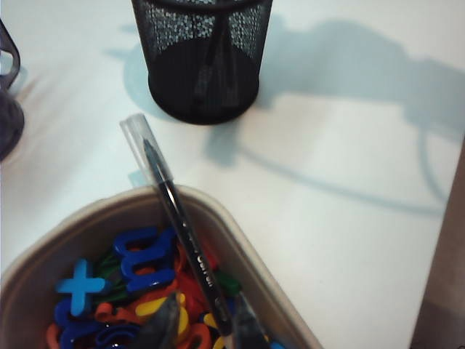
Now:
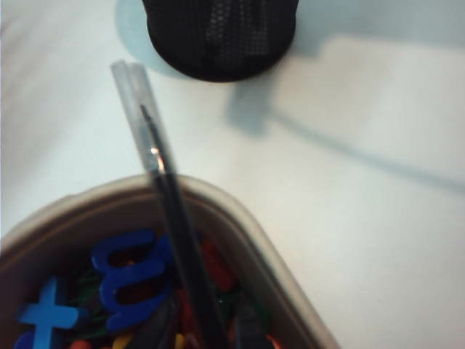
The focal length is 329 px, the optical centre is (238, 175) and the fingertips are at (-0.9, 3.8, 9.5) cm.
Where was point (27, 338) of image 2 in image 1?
[64, 303]
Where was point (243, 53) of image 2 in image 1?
[220, 104]
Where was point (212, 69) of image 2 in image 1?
[197, 115]
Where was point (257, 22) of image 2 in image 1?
[230, 84]
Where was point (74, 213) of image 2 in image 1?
[106, 210]
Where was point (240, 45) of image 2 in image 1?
[218, 99]
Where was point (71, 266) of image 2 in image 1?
[97, 253]
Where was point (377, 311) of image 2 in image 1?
[320, 289]
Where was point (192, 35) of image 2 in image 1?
[184, 92]
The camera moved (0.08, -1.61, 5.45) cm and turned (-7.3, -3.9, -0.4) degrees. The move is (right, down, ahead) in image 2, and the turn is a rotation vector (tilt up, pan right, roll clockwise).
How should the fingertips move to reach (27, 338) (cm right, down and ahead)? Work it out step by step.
Match in image 1: (64, 303)
Lens distortion: small
Without the rotation = (64, 303) rotated by (7.3, 3.9, 0.4) degrees = (97, 253)
Disparity in y = 253 - 338 = -85 px
Pixels from centre = 253 - 175 = 78 px
Depth = (focal length × move down - pixels from centre × move ahead) / disparity = (329 × (-1.61) - 78 × 5.45) / (-85) = (-529.69 - 425.1) / (-85) = -954.79 / (-85) = 11.2 cm
Right of the camera = (x - centre x) × depth / focal length = (27 - 238) × 11.2 / 329 = -7.2 cm
Down from the camera = (y - centre y) × depth / focal length = (338 - 175) × 11.2 / 329 = 5.5 cm
From the fingertips = (right, down, depth) - fingertips = (-7.2, 5.5, 11.2) - (-0.9, 3.8, 9.5) = (-6.3, 1.7, 1.7) cm
Is that point where the fingertips would close? no
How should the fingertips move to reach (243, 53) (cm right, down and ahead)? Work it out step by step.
Match in image 1: (220, 104)
Lens distortion: small
Without the rotation = (220, 104) rotated by (7.3, 3.9, 0.4) degrees = (243, 59)
Disparity in y = 59 - 53 = 6 px, too small to triangulate
Depth ≈ 16.5 cm
Right of the camera = (x - centre x) × depth / focal length = (243 - 238) × 16.5 / 329 = 0.3 cm
Down from the camera = (y - centre y) × depth / focal length = (53 - 175) × 16.5 / 329 = -6.1 cm
From the fingertips = (right, down, depth) - fingertips = (0.3, -6.1, 16.5) - (-0.9, 3.8, 9.5) = (1.2, -9.9, 7.0) cm
Is that point where the fingertips would close? no
